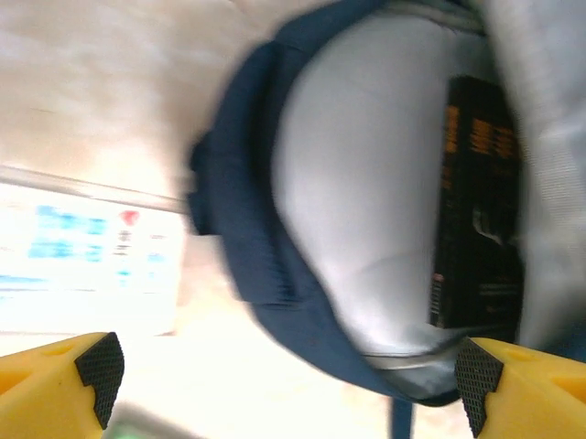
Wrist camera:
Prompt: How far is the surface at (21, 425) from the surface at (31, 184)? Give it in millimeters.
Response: 172 mm

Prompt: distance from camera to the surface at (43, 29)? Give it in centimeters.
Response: It's 20.5 cm away.

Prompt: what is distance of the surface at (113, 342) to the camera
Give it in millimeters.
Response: 90 mm or so.

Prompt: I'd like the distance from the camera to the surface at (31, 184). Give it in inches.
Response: Depth: 7.6 in.

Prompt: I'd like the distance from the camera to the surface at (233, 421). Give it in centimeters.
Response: Roughly 23.4 cm.

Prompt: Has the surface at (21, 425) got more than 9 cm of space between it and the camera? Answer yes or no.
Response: no

